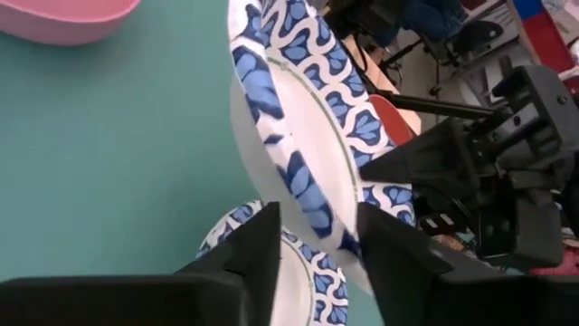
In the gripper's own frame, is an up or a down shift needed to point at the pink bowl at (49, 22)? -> up
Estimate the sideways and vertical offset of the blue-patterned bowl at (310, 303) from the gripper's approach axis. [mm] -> 11 to the right; 211 down
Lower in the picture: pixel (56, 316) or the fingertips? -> pixel (56, 316)
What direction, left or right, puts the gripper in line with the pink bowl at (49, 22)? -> left
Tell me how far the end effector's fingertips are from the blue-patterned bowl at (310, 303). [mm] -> 270
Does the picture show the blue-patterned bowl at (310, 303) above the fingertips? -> no
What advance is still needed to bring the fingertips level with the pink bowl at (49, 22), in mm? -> 136
